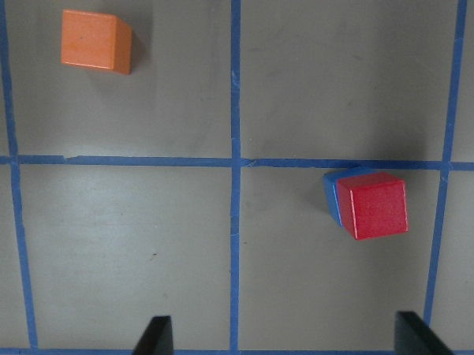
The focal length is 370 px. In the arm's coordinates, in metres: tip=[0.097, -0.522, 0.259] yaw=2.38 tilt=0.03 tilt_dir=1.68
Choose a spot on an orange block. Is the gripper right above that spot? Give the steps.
Orange block: at (95, 39)
Spot straight below the gripper: (260, 212)
Gap right in the picture ≈ -0.147 m
Gap up in the picture ≈ 0.176 m
Picture right, in the arm's axes = (cos(yaw), sin(yaw)) = (cos(2.38), sin(2.38)) = (-0.724, 0.690)
Picture up, in the arm's axes = (-sin(yaw), cos(yaw)) = (-0.690, -0.724)
Move = gap right × picture right + gap up × picture up = -0.147 × (-0.724, 0.690) + 0.176 × (-0.690, -0.724) = (-0.015, -0.229) m
Goal = tip + move = (0.097, -0.522) + (-0.015, -0.229) = (0.082, -0.751) m
Distance to move = √((-0.015)² + (-0.229)²) = 0.229 m
Lined up (within 0.02 m)? 0.229 ≥ 0.02, so no
